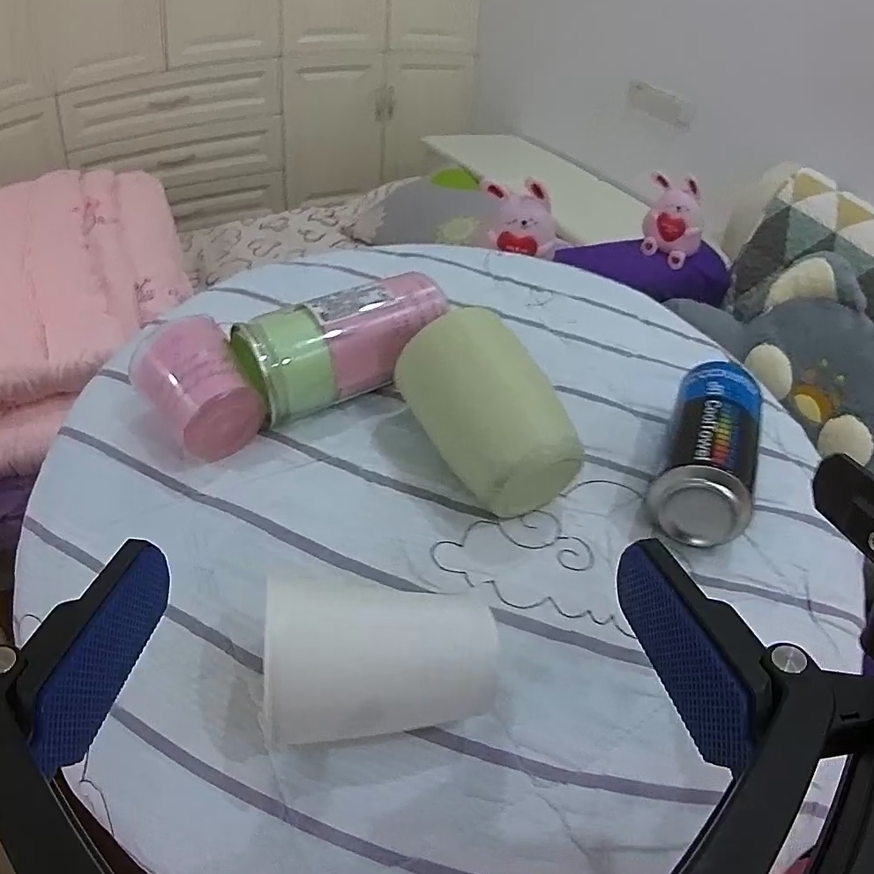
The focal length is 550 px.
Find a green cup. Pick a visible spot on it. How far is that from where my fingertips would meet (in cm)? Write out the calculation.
Where the fingertips would meet: pixel (388, 529), depth: about 13.1 cm
Green cup: pixel (490, 416), depth: about 27.2 cm
Ahead = object depth - fingertip depth = 27.2 - 13.1 = 14.1 cm
Right of the fingertips: about 5.2 cm
Down from the fingertips: about -2.0 cm
Distance = sqrt(ahead^2 + right^2 + down^2) = sqrt(14.1^2 + 5.2^2 + (-2.0)^2) = 15.2 cm
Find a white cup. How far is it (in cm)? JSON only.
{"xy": [380, 669], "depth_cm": 16.9}
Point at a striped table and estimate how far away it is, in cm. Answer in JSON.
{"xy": [490, 822], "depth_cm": 16.4}
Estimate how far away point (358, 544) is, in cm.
27.4
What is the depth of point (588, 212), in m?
1.276
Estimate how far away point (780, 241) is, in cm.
79.6
